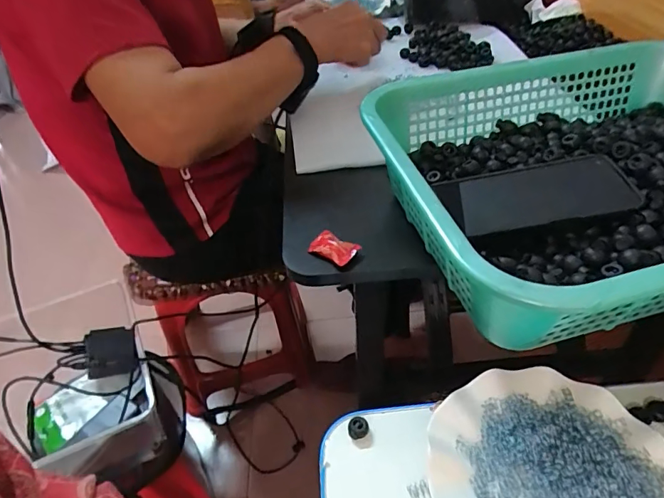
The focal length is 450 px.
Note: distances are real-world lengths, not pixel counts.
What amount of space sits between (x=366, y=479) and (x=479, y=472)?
90 millimetres

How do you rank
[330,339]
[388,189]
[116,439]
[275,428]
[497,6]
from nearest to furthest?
[388,189]
[116,439]
[497,6]
[275,428]
[330,339]

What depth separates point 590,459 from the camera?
13.47 inches

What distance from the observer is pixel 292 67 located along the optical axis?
1.798 ft

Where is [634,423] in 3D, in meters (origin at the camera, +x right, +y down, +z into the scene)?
(0.248, 0.143, 0.368)

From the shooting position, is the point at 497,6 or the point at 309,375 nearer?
the point at 497,6

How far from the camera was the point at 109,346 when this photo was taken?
32.73 inches

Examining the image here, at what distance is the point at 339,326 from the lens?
1.36m

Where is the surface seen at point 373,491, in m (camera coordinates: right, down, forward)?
(0.033, 0.195, 0.362)

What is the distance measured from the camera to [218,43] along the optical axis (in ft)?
2.57

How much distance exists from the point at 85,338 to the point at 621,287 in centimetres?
83.3

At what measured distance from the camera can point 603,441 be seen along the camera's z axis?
1.150 ft

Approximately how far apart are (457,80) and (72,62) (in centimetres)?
41.4

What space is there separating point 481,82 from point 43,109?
0.54 m

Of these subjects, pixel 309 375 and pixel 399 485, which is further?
pixel 309 375

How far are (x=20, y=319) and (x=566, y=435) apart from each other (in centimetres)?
81.0

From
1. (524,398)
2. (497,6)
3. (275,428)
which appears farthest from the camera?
(275,428)

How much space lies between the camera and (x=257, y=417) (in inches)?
42.08

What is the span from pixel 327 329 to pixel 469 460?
1.01m

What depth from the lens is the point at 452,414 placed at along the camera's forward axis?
0.38m

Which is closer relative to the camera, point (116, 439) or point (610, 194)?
point (610, 194)

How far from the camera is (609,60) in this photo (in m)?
0.49

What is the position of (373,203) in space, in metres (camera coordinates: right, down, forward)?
(0.047, -0.051, 0.499)
